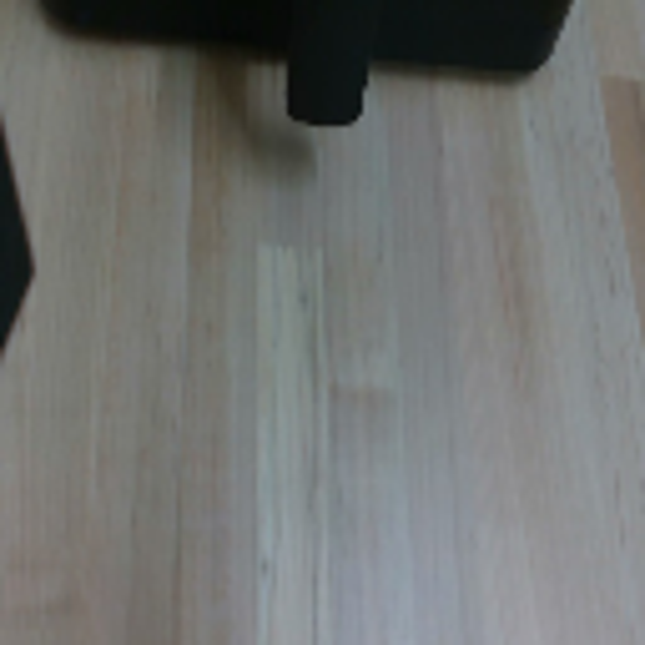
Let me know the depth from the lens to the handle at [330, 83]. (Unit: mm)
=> 272 millimetres.
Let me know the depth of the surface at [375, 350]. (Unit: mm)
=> 294 millimetres.
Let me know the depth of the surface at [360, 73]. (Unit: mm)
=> 271 millimetres.
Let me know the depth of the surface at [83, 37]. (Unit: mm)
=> 321 millimetres.
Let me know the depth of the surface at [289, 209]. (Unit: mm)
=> 310 millimetres.
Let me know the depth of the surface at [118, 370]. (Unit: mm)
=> 272 millimetres.
